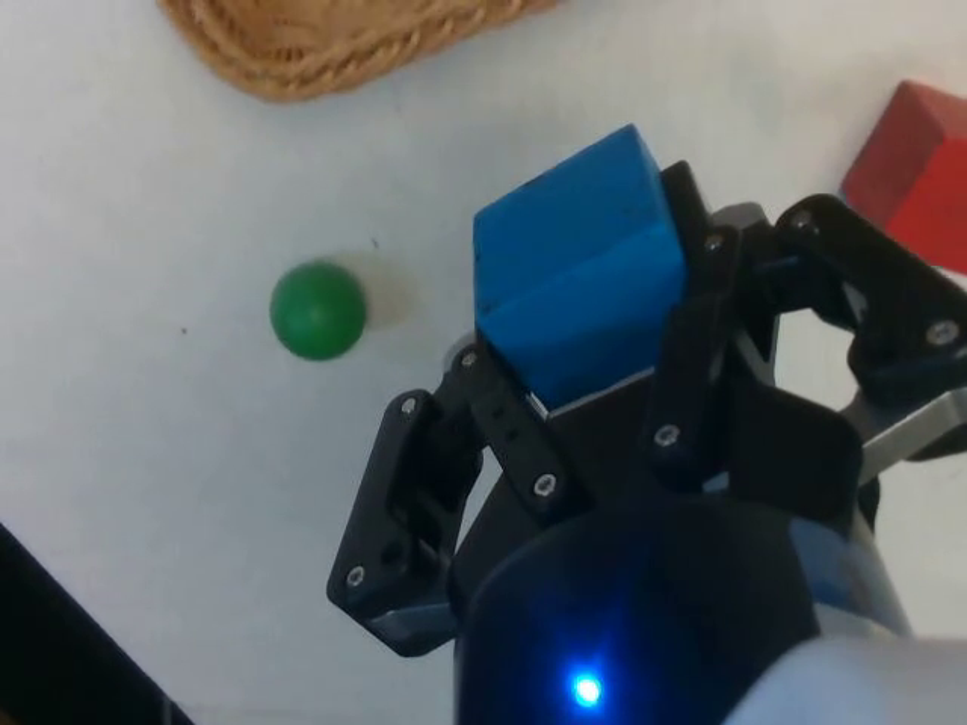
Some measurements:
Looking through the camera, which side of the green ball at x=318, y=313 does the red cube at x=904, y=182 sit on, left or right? right
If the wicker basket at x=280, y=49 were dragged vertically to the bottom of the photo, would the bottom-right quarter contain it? no
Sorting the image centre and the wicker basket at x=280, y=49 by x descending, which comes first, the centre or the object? the centre
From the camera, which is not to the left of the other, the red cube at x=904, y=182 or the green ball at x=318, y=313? the red cube
